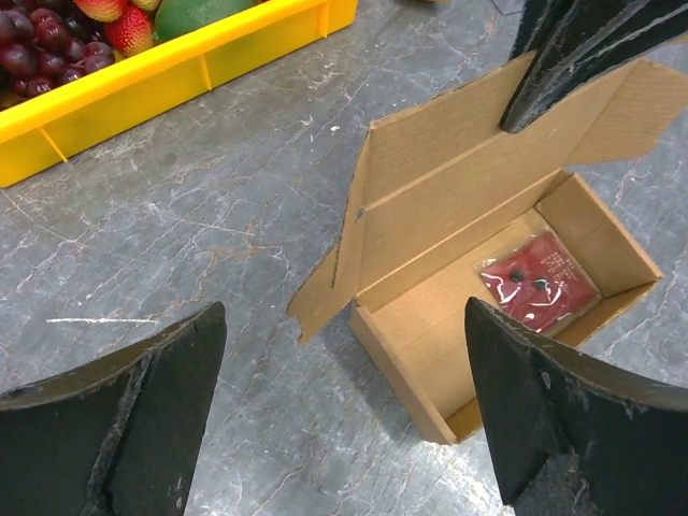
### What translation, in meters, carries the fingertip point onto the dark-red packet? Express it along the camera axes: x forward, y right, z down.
(0.166, 0.144, 0.000)

